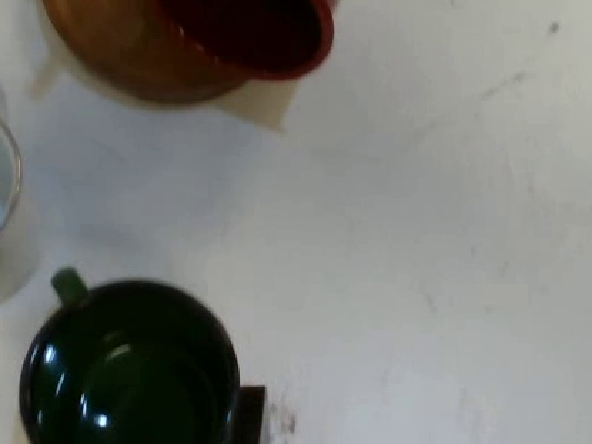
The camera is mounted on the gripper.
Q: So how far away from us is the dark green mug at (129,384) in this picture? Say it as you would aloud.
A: Forty-four centimetres.
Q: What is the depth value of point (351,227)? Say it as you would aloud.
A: Forty-eight centimetres.
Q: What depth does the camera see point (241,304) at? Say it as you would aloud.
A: Forty-six centimetres.
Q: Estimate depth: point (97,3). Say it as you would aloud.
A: Fifty centimetres.
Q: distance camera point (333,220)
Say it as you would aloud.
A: Forty-eight centimetres.
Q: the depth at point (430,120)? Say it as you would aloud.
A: Fifty-one centimetres.
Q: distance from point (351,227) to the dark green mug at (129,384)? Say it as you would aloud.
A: Fifteen centimetres.
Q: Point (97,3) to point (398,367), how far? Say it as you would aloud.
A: Twenty-seven centimetres.
